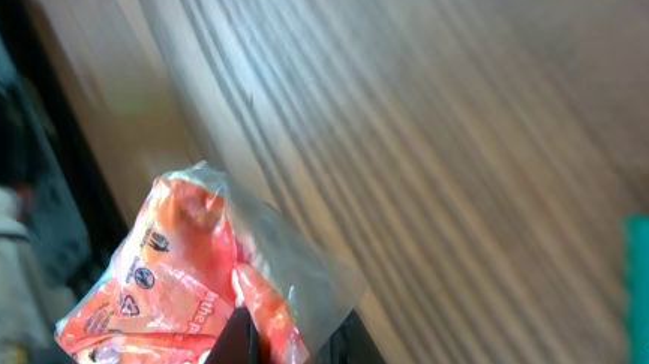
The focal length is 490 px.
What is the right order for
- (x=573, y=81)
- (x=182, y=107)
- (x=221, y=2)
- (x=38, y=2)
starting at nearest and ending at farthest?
1. (x=573, y=81)
2. (x=221, y=2)
3. (x=182, y=107)
4. (x=38, y=2)

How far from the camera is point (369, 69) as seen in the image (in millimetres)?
182

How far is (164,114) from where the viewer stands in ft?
0.826

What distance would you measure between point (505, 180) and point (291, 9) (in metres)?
0.107

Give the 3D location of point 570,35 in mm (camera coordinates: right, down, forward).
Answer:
(73, -44, 145)

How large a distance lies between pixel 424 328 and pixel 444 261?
0.028 metres

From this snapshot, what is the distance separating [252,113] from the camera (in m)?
0.217

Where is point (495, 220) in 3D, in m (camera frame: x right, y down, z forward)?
(0.057, 0.013, 0.166)

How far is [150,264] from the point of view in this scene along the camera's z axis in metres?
0.107

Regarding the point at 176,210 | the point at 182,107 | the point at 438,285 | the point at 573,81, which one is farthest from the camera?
the point at 182,107

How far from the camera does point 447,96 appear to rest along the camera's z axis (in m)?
0.168

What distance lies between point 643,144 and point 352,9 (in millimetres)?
105

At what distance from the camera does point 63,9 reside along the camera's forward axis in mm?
291

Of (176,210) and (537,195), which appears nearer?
(176,210)

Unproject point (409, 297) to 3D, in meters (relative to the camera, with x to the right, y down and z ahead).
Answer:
(0.032, 0.044, 0.189)

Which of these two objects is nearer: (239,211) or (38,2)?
(239,211)

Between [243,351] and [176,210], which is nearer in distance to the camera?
[243,351]

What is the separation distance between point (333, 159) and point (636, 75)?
105mm

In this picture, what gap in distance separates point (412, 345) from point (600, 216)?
83mm

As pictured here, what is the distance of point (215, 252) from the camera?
10.6 cm

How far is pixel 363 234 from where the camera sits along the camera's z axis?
0.196 m

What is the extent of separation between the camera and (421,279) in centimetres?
18.5
